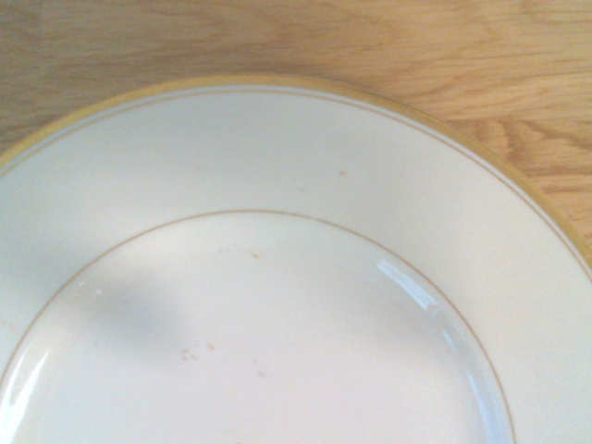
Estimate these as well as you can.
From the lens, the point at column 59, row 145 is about 18 cm away.
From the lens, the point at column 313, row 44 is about 20 cm away.
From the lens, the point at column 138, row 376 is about 20 cm away.
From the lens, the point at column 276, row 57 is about 20 cm away.
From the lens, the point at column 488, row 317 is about 18 cm away.
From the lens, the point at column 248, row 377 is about 20 cm away.
